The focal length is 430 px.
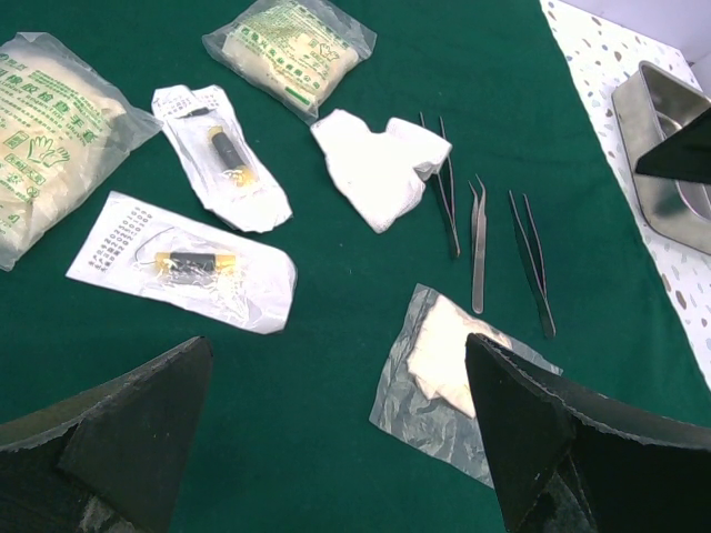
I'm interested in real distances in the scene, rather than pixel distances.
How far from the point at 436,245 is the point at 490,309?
0.063 meters

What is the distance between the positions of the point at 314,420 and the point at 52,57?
0.821 ft

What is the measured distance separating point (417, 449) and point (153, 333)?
0.162 metres

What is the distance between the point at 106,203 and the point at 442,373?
224 mm

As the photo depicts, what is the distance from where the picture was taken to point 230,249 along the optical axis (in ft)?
0.833

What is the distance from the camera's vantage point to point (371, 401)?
0.843 feet

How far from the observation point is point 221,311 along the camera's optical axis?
0.787 ft

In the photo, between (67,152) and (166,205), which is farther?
(166,205)

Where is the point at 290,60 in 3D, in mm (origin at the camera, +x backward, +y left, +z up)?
(-313, 53, 153)

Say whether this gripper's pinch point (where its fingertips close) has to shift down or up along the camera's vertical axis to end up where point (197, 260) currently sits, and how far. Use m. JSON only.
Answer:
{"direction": "up", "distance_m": 0.030}

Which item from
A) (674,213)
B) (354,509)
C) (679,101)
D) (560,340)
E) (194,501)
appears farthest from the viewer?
(679,101)

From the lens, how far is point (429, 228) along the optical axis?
331 mm

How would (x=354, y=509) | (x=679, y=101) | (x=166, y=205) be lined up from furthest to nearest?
(x=679, y=101), (x=166, y=205), (x=354, y=509)

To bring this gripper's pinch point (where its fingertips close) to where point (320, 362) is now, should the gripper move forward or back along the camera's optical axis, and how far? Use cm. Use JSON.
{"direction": "forward", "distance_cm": 10.5}

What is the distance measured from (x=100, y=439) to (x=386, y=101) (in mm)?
342

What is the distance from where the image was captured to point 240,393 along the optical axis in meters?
0.229

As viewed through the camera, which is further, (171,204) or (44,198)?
(171,204)

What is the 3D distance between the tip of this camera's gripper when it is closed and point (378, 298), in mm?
140

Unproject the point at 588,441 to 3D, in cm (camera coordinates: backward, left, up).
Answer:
(-7.2, -3.8, -2.9)

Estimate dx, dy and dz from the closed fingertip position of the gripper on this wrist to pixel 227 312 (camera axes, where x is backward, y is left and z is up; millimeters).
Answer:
(-93, 67, 1)

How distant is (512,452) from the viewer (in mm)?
106

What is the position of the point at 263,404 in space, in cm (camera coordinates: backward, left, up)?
(-23.2, 5.3, -7.2)

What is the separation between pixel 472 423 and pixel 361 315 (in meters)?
0.099

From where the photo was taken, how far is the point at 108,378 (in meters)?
0.207

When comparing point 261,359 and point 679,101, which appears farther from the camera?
point 679,101

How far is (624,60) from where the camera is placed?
627mm

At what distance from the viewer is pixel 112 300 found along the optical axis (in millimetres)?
221
